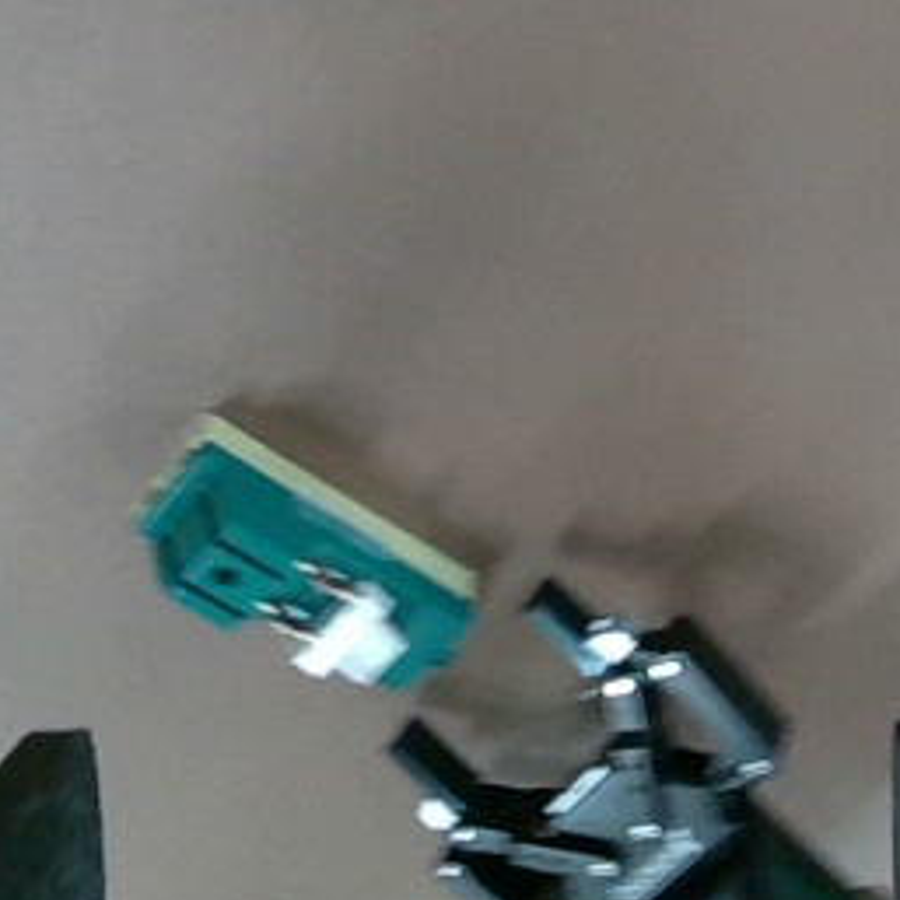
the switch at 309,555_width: 5.3cm
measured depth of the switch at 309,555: 46.4cm
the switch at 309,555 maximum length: 12.4cm
